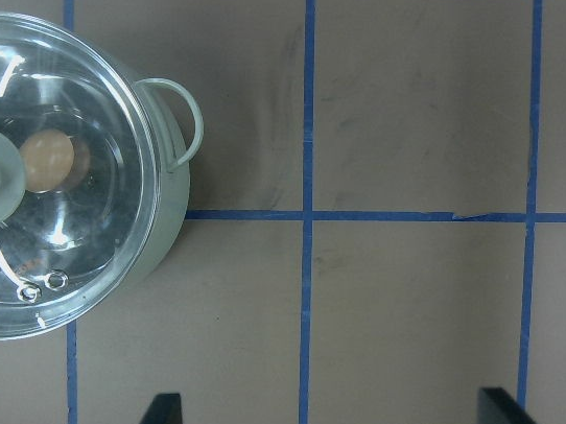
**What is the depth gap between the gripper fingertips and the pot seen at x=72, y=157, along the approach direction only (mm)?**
approximately 274 millimeters

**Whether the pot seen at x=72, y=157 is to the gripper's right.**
nope

